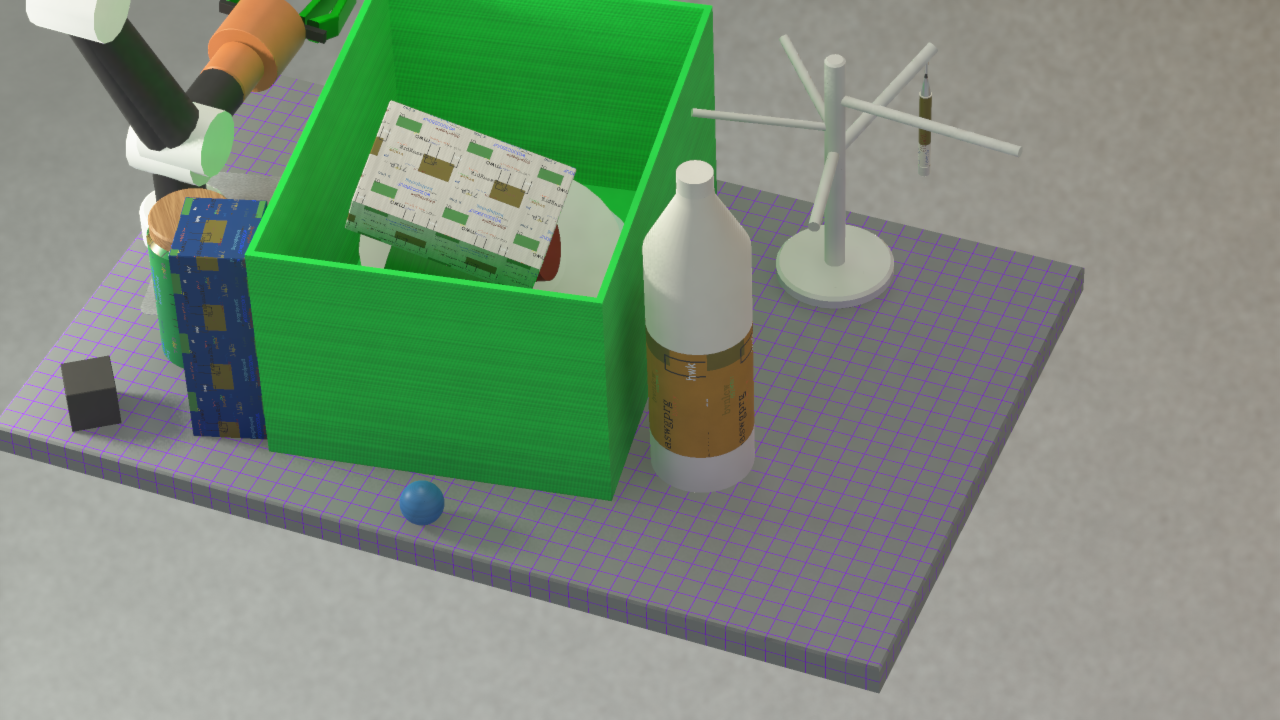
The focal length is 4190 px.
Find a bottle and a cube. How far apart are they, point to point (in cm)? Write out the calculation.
Bottle: pixel (699, 338), depth ≈ 338.8 cm
Cube: pixel (91, 393), depth ≈ 355.9 cm
Difference across the image ≈ 51.6 cm
Depth difference = 355.9 - 338.8 = 17.1 cm
Straight-line distance = √(difference across the image² + depth difference²) = √(51.6² + 17.1²) = 54.4 cm
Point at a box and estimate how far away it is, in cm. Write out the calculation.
Position in the image: (459, 197)
Edge pixels: (366, 163), (553, 232)
Size in the image = √((553 - 366)² + (232 - 163)²) = 199 px
Physical size ≈ 16.2 cm
Depth = focal length × physical size / size in the image = 4190 × 16.2 / 199 = 341.1 cm
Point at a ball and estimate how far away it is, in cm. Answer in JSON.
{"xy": [422, 502], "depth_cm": 346.0}
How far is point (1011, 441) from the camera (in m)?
4.479
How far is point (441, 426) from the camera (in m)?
3.489
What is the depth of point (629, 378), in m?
3.503
